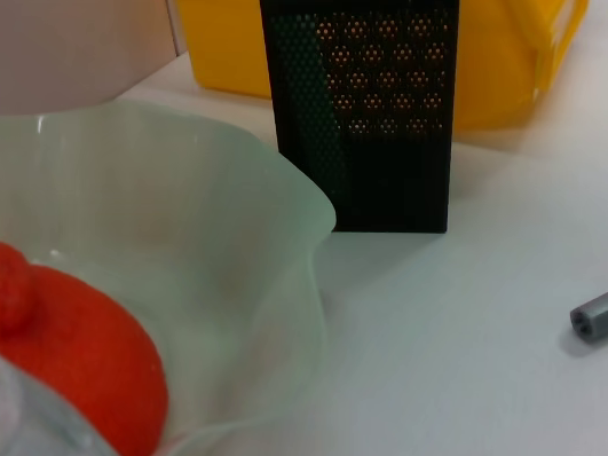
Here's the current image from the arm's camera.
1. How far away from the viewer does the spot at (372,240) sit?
Approximately 306 mm.
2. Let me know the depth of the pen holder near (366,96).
Approximately 270 mm.
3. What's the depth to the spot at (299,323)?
Approximately 201 mm.
